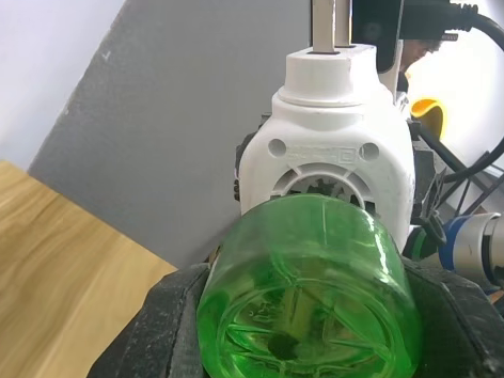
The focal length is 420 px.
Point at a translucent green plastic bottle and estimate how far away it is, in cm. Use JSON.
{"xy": [309, 324], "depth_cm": 8.5}
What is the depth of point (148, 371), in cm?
6.2
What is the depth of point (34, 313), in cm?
40.4
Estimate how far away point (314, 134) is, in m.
0.118
